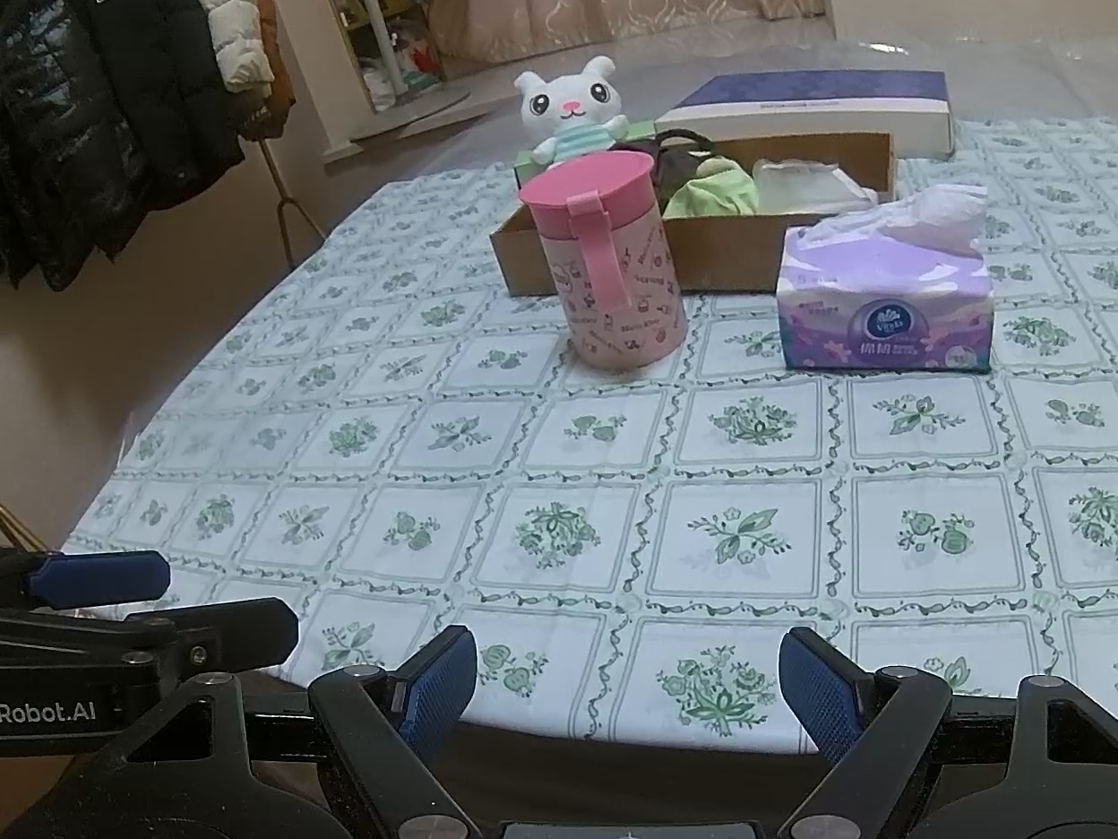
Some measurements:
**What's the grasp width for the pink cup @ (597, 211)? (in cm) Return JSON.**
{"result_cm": 8.1}

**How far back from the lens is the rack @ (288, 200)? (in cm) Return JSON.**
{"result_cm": 161.1}

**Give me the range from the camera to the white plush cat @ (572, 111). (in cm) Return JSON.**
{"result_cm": 71.3}

